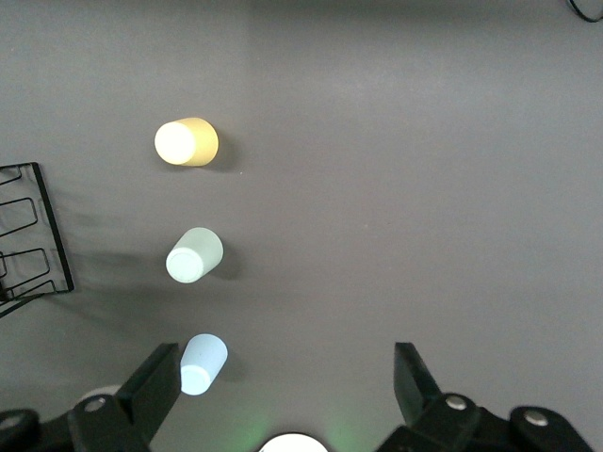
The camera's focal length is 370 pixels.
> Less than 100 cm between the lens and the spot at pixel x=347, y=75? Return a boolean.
True
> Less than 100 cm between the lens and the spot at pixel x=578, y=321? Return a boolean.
True
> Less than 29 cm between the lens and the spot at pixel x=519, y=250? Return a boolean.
False
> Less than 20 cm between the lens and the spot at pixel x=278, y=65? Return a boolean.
False
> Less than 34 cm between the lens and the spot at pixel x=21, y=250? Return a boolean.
False
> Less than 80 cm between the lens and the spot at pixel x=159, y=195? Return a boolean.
True
